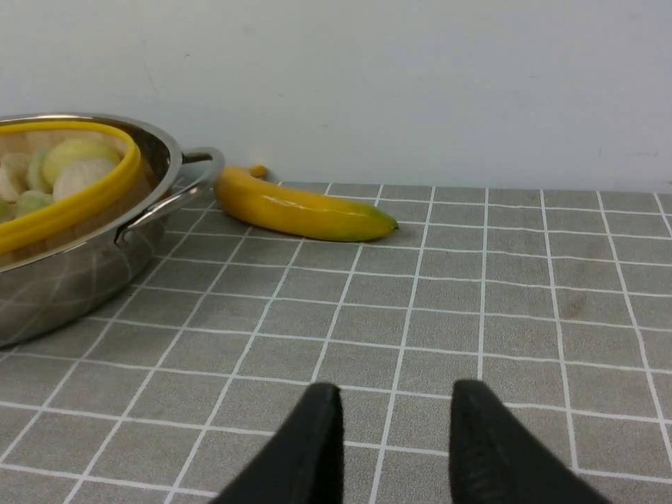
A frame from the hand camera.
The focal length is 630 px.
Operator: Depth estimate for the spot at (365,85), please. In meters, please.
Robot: Looks like 0.554 m.
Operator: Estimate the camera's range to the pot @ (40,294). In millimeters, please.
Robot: Around 396 mm.
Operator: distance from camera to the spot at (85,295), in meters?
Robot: 0.423 m, roughly.
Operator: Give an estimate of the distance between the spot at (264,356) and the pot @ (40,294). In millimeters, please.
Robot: 139 mm or so.
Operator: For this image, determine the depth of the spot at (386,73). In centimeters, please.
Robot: Roughly 54.4 cm.
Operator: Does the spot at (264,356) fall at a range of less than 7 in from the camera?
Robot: no
